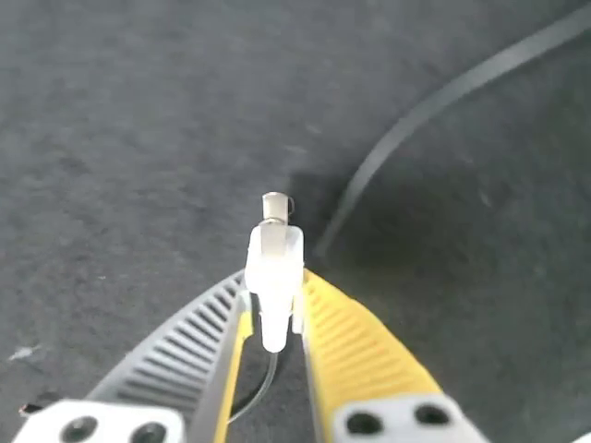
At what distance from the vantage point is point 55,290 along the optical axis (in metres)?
0.136

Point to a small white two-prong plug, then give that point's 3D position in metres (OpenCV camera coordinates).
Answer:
(274, 254), at (-0.003, 0.010, 0.111)

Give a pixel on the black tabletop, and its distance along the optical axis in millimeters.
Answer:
(112, 111), 108 millimeters

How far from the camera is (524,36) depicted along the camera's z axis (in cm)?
9.7

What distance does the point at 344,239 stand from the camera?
0.408ft

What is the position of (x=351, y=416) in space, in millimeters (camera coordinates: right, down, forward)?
(12, 35, 75)

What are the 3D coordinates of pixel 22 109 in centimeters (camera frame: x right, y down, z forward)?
(-6.7, -2.7, 10.8)

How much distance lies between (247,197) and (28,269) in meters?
0.074

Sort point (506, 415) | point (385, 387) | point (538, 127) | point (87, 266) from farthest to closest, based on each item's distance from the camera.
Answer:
1. point (506, 415)
2. point (87, 266)
3. point (538, 127)
4. point (385, 387)

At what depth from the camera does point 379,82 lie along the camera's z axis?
0.337 ft

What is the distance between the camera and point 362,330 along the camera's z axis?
100 mm

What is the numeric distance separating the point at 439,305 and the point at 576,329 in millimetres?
48

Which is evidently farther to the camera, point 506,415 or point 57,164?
point 506,415

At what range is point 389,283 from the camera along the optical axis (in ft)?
0.431

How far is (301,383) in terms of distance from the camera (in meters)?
0.153

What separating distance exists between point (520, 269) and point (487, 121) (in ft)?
0.163

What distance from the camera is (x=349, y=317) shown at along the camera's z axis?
10.5 centimetres

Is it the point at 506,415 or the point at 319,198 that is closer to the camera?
the point at 319,198

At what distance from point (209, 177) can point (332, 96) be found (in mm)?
40
